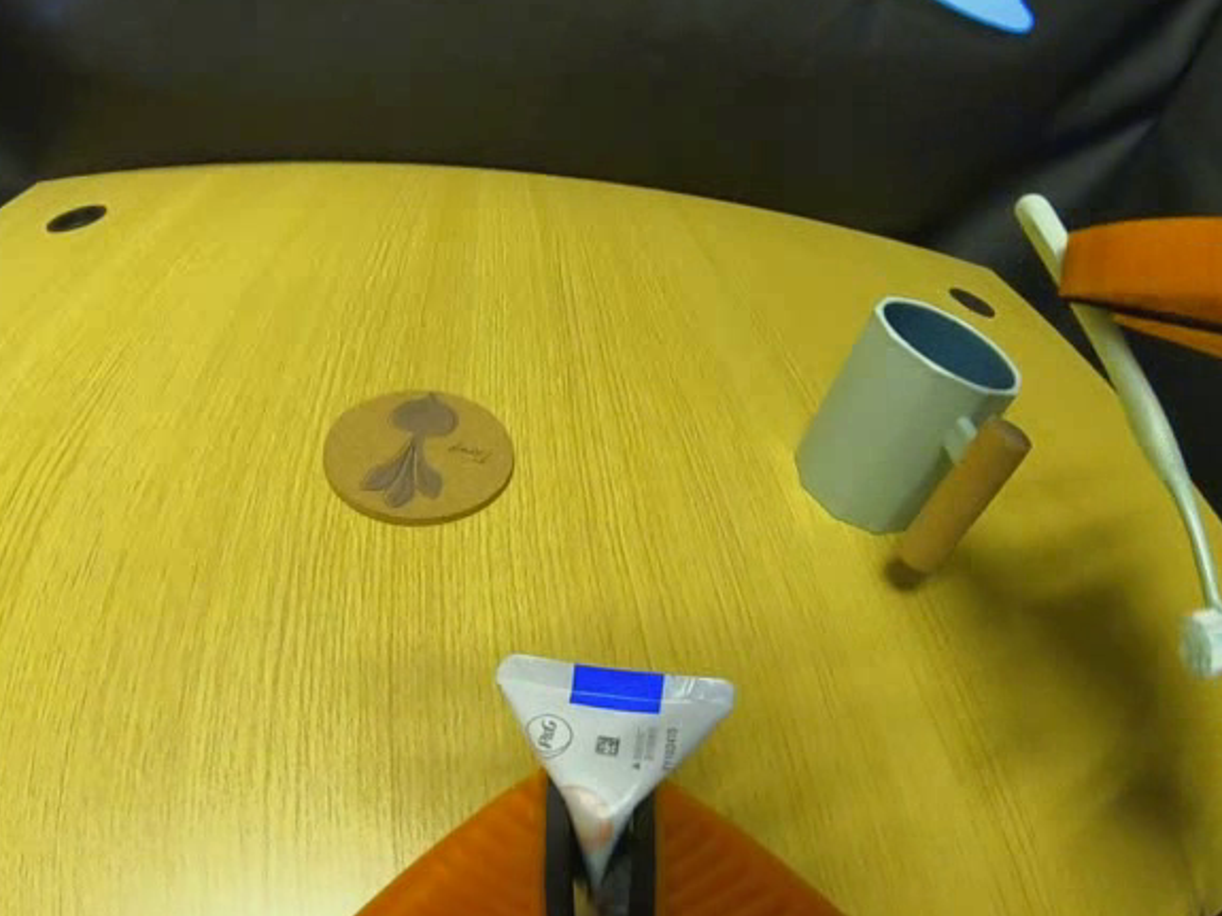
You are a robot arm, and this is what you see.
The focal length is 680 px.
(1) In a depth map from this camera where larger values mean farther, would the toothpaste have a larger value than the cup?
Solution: no
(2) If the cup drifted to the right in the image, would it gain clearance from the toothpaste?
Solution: yes
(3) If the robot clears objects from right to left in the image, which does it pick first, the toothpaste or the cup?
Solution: the cup
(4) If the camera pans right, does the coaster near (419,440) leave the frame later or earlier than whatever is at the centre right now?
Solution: earlier
